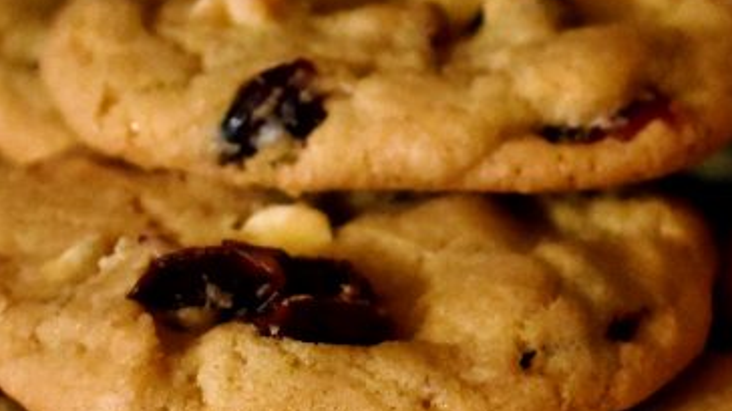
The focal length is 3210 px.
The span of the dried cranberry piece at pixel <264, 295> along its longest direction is 24 millimetres.
